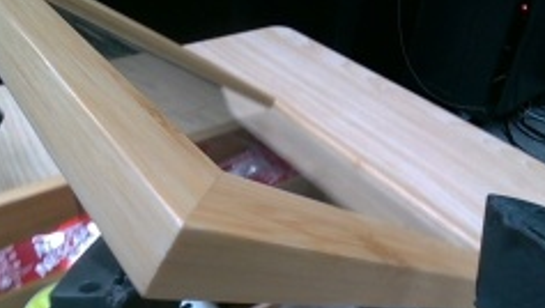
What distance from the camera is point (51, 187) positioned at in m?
0.291

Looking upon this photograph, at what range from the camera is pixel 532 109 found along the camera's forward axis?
1947 mm

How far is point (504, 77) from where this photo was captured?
5.462 feet

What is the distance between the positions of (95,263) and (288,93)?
49.3cm

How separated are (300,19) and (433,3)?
1.387ft

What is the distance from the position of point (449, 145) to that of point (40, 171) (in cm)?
37.5

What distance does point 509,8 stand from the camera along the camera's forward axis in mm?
1466

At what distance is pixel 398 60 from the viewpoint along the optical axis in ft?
5.664

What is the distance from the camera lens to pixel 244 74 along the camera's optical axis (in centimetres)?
59.4

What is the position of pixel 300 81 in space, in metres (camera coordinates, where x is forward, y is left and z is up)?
(0.587, -0.032, 0.083)

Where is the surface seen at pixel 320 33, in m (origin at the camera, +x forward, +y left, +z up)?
(1.732, -0.166, 0.408)

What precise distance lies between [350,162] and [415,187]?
134 mm

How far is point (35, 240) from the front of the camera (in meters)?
0.285

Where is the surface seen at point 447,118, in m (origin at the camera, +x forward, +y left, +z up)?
(0.531, -0.186, 0.037)

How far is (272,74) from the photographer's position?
598 millimetres

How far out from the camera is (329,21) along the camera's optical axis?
1.684m

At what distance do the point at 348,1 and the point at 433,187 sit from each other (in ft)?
4.275
